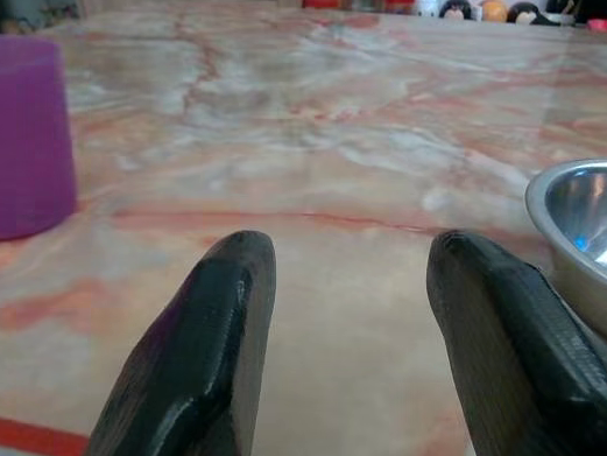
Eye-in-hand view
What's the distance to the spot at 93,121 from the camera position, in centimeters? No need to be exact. 38 cm
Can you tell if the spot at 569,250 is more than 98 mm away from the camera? Yes
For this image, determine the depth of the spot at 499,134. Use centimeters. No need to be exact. 37 cm
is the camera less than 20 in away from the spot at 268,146 Yes
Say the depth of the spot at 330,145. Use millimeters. 344 mm
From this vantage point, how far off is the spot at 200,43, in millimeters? 621 mm
